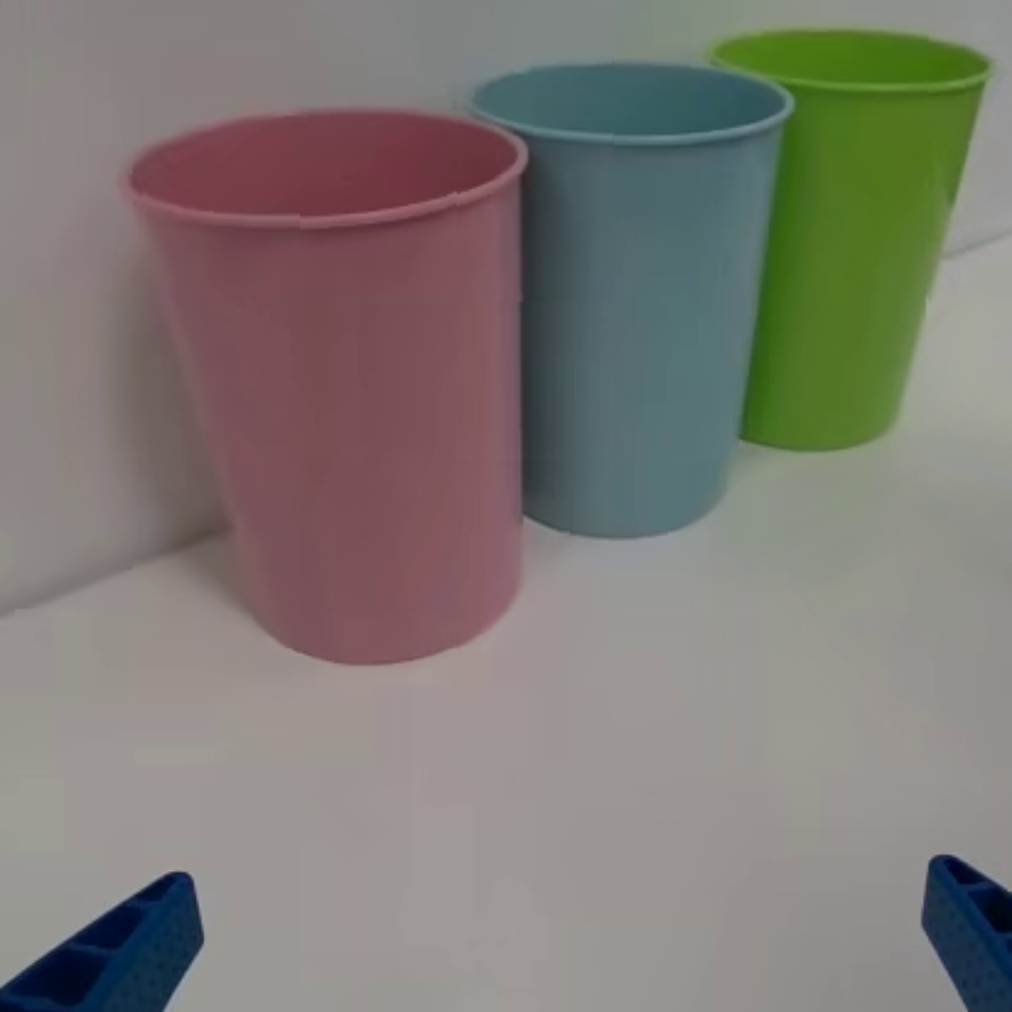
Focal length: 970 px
If someone accidentally deleted half the image and the lime green bin near column 870, row 165 survived, which half went, left or right?
Options: left | right
left
Which way does the pink bin near column 347, row 335 travel if it's shoved outward, away from the photo's middle, left or right?
Options: left | right
left
Is a left pan the correct fix for the lime green bin near column 870, row 165 being off-centre?
Options: no | yes
no
